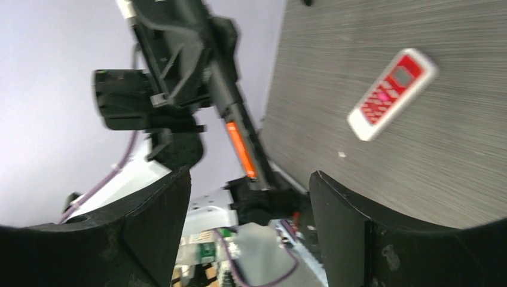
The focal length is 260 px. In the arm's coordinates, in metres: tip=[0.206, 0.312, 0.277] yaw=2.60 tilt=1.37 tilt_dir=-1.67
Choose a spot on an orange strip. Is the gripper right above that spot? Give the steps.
Orange strip: at (237, 139)
Going straight down, the gripper lands at: (489, 184)
Offset right in the image ≈ -0.025 m
Offset up in the image ≈ 0.026 m
Image right, in the arm's axes = (cos(yaw), sin(yaw)) = (cos(2.60), sin(2.60)) = (-0.857, 0.516)
Image up, in the arm's axes = (-sin(yaw), cos(yaw)) = (-0.516, -0.857)
Move = offset right · image right + offset up · image up = -0.025 · (-0.857, 0.516) + 0.026 · (-0.516, -0.857) = (0.008, -0.035) m
Goal = tip + move = (0.206, 0.312) + (0.008, -0.035) = (0.214, 0.277) m
Length of the move = √(0.008² + (-0.035)²) = 0.036 m
Lined up (within 0.02 m)? 0.036 ≥ 0.02, so no
